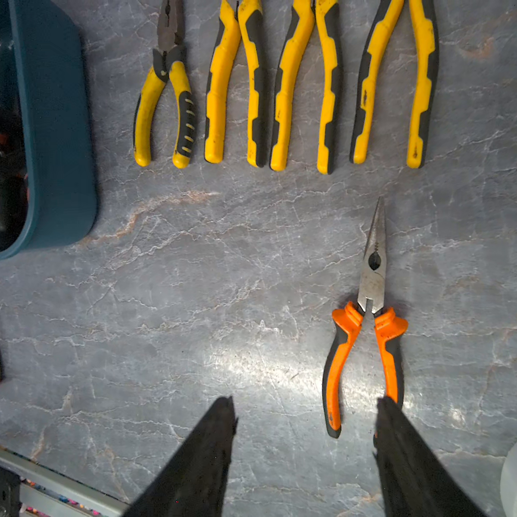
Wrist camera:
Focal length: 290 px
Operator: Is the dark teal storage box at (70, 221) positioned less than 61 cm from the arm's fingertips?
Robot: Yep.
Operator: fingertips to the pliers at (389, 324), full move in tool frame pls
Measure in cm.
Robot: 6.0 cm to the right; 4.3 cm down; 9.5 cm forward.
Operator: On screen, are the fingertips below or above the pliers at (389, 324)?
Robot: Below.
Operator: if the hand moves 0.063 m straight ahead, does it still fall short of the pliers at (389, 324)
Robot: Yep.
